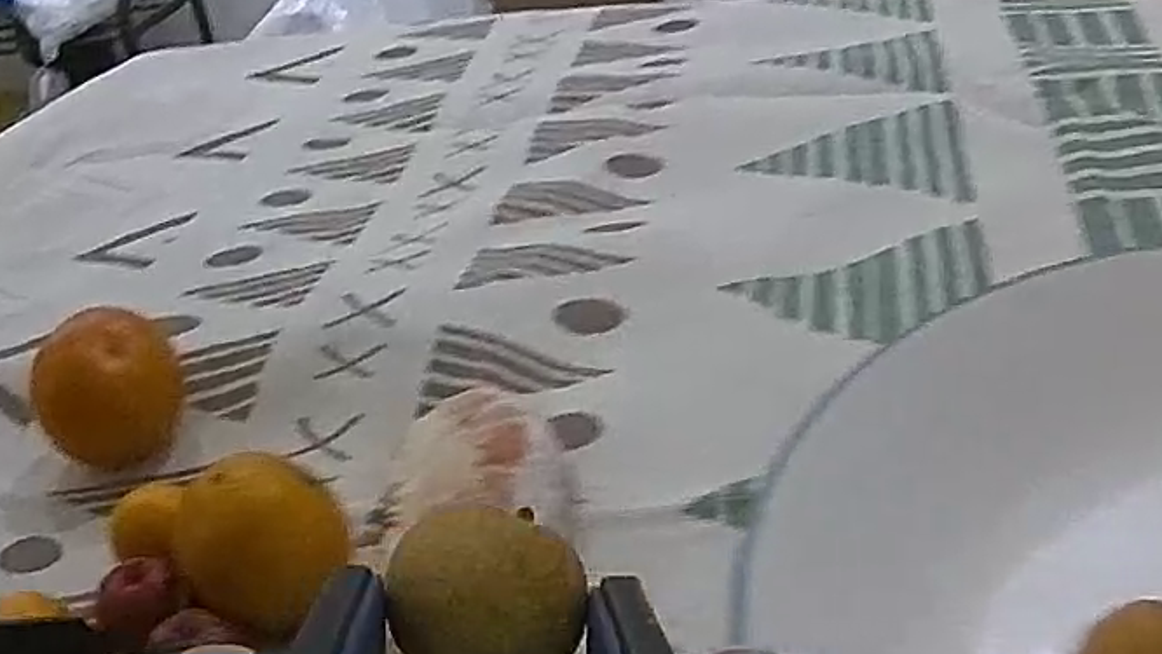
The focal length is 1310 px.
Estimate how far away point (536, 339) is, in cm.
34.4
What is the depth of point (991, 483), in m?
0.241
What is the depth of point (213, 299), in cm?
39.7
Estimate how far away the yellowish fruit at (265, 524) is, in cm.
27.3
